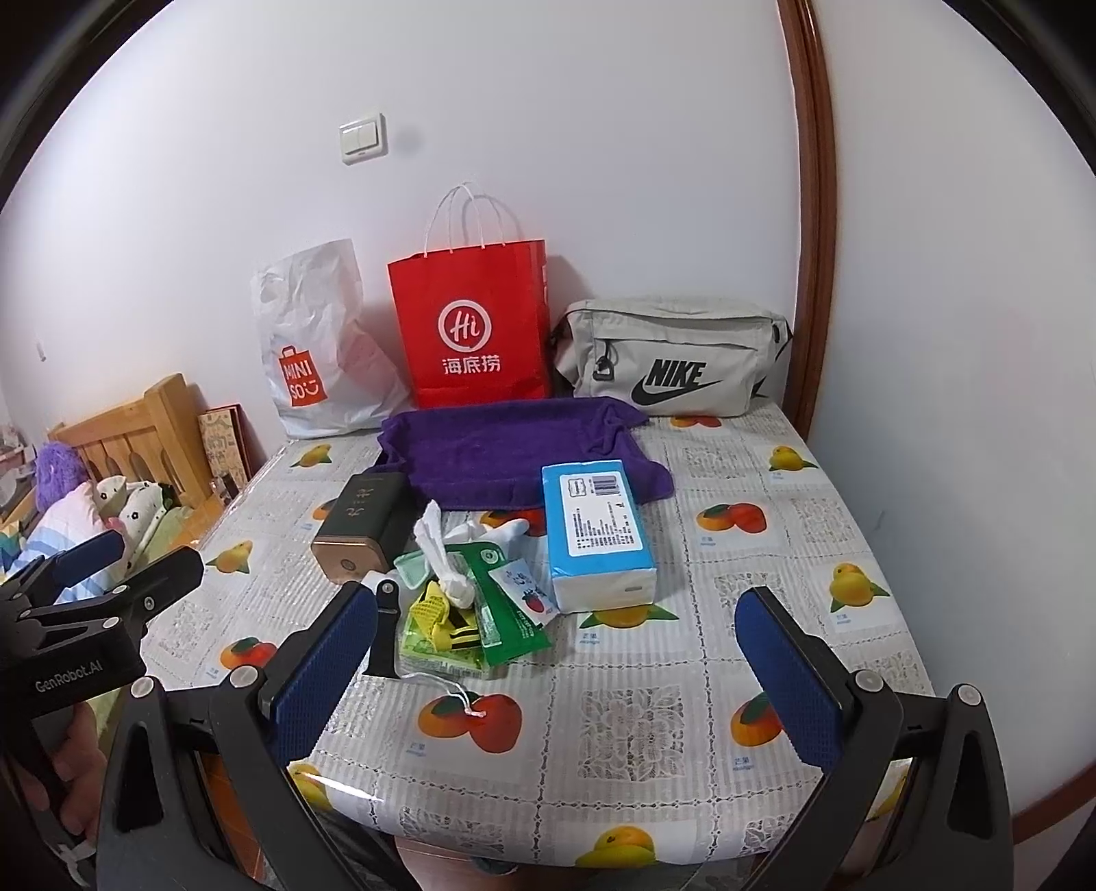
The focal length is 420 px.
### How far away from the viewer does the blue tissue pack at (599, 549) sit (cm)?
35.4 centimeters

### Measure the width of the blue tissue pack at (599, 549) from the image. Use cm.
8.6 centimeters

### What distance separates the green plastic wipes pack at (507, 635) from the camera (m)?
0.304 meters

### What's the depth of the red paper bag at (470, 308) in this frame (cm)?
59.3 centimeters

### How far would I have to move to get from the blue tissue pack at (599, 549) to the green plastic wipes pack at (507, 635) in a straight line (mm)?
107 millimeters

